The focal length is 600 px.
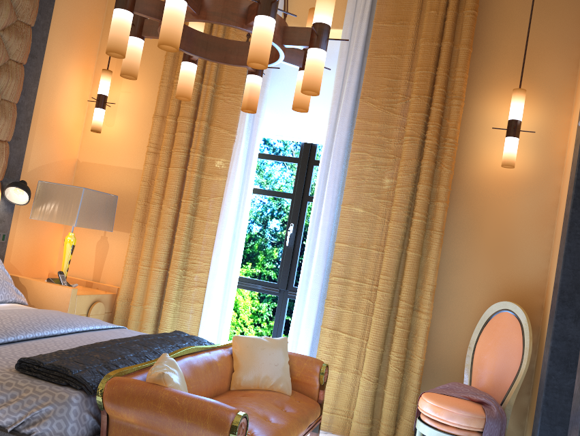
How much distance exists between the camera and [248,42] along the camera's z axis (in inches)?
125

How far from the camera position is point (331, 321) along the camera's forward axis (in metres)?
4.39

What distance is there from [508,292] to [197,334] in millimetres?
2305

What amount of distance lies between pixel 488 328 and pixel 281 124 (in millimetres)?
2275

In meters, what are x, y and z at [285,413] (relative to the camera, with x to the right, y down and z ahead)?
(-0.03, 1.02, 3.15)

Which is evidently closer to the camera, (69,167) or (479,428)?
(479,428)

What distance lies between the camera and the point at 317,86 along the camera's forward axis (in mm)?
2724

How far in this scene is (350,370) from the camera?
432 cm

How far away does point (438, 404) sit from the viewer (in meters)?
3.64

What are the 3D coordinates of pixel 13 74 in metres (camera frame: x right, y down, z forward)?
(-1.99, -1.04, 4.30)

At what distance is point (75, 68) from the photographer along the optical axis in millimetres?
5099

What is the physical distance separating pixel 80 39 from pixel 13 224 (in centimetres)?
166

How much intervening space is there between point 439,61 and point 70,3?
2997 millimetres

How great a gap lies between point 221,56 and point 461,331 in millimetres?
2519

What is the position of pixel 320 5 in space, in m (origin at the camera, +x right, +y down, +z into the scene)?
(0.14, -0.96, 2.74)

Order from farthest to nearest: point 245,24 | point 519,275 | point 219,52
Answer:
1. point 519,275
2. point 219,52
3. point 245,24

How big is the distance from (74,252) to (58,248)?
0.52ft

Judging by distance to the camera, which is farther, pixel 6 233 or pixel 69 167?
pixel 69 167

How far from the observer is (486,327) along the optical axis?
13.5ft

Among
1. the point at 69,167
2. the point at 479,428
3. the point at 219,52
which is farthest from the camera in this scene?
the point at 69,167

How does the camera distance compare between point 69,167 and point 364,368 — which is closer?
point 364,368

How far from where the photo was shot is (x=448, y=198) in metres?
4.21

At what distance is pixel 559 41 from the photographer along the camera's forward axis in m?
4.28
